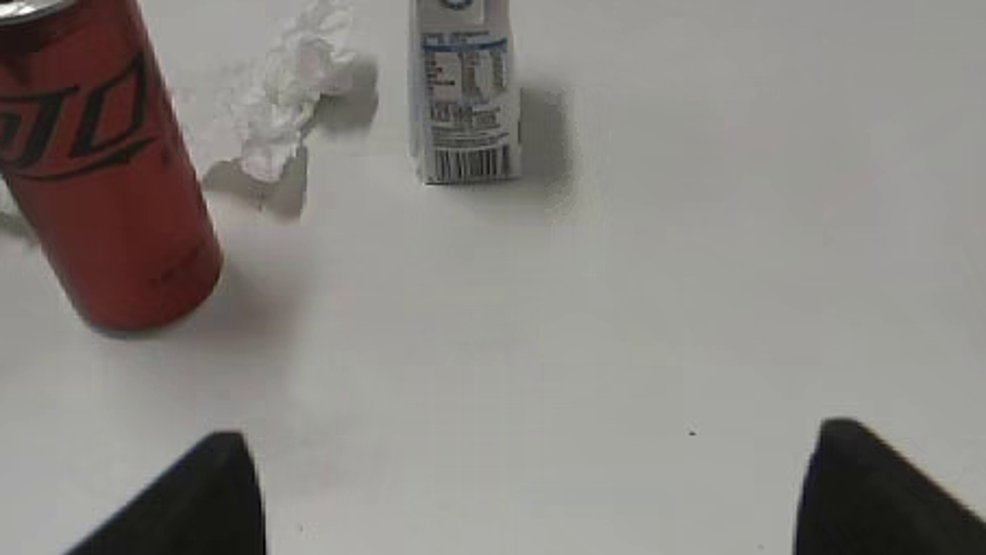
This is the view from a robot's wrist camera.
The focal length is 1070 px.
The can at pixel [29, 16] is the target. How far do I shift sideways and vertically to align? Answer in inches. Number only. Count left and down as positive. Answer: 5.0, -0.9
Along the gripper's pointing direction, would the can at pixel [29, 16] lie beyond a 2.9 inches advance? Answer: Yes.
